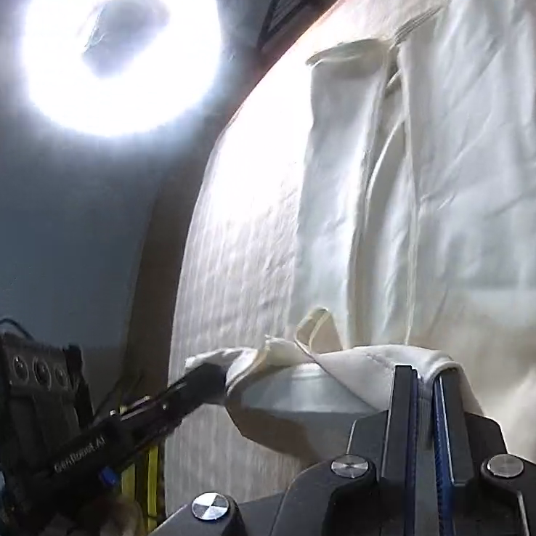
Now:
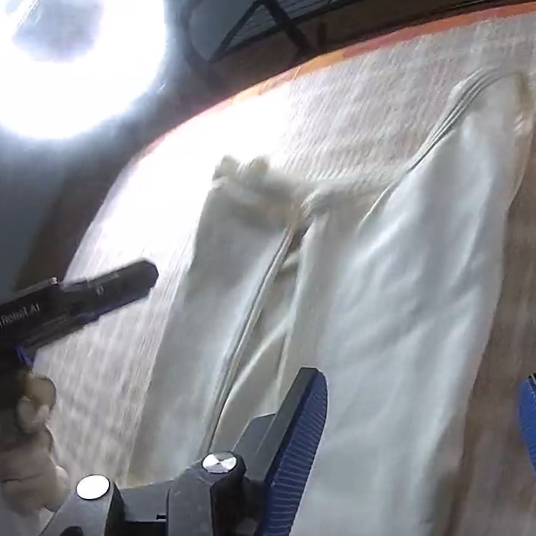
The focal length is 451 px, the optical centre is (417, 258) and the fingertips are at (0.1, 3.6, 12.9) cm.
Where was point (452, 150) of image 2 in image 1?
out of view
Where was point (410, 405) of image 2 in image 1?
[509, 96]
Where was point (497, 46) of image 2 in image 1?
out of view
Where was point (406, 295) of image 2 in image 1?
[482, 40]
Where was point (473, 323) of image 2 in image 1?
[530, 31]
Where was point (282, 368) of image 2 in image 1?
[409, 141]
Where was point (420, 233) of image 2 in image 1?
[477, 6]
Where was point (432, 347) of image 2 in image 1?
[509, 55]
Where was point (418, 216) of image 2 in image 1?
out of view
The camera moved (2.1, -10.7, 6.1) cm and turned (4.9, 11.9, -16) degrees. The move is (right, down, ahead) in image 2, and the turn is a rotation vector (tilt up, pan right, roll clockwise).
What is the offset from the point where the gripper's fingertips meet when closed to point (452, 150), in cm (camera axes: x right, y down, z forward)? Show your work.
Same point in image 1: out of view, so can't triangulate
Estimated depth ≈ 20.4 cm
Right of the camera = (x - centre x) * depth / focal length = (452 - 417) * 20.4 / 451 = 1.6 cm
Down from the camera = (y - centre y) * depth / focal length = (150 - 258) * 20.4 / 451 = -4.9 cm
From the fingertips = (right, down, depth) - fingertips = (1.6, -4.9, 20.4) - (0.1, 3.6, 12.9) = (1.5, -8.5, 7.5) cm
Is that point where the fingertips would close? no
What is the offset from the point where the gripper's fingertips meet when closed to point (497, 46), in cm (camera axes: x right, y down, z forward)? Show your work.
Same point in image 1: out of view, so can't triangulate
Estimated depth ≈ 26.4 cm
Right of the camera ≈ 5.1 cm
Down from the camera ≈ -13.6 cm
From the fingertips = (right, down, depth) - fingertips = (5.1, -13.6, 26.4) - (0.1, 3.6, 12.9) = (5.0, -17.2, 13.5) cm
Is that point where the fingertips would close? no
